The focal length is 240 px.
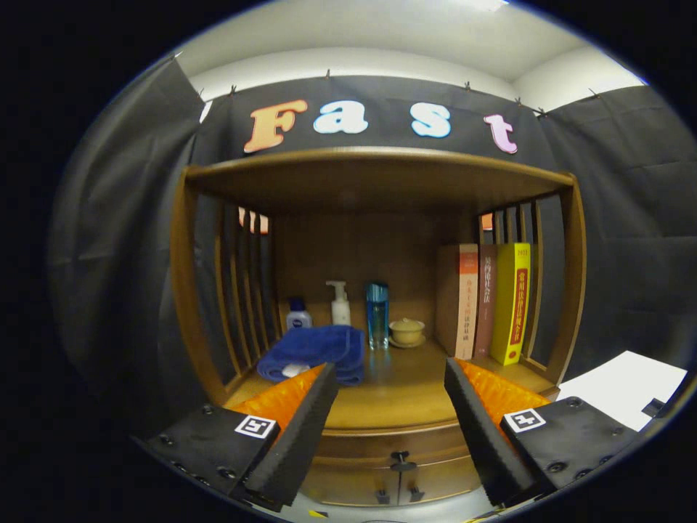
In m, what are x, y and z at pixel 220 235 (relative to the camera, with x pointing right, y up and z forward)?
(-0.219, 0.051, 0.359)

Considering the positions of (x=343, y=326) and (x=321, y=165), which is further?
(x=343, y=326)

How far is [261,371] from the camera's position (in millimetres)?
365

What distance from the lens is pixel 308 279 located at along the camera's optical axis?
2.005 ft

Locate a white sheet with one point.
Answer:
[621,388]

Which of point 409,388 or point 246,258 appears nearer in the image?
point 409,388

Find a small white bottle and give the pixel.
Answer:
(298,315)

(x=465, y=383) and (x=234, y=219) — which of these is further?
(x=234, y=219)

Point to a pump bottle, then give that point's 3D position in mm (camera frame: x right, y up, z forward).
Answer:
(340, 303), at (-22, -118, 571)

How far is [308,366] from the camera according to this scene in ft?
1.206

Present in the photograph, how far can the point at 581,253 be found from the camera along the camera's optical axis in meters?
0.220

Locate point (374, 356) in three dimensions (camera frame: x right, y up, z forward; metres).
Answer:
(0.053, -0.247, 0.498)

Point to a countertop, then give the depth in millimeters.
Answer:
[393, 396], 324 millimeters

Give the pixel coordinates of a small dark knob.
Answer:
[401, 460]

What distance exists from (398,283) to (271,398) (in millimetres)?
535

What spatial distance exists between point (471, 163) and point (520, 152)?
3.238 feet

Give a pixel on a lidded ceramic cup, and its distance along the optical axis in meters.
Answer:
[408,331], 0.509 meters

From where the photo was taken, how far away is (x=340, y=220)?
1.998ft

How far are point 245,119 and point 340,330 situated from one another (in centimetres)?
107.4

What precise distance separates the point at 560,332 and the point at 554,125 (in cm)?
155.6

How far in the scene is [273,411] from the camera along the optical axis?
82 millimetres

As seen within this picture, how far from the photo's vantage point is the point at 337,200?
44.6 cm

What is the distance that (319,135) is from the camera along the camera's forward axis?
2.619 feet
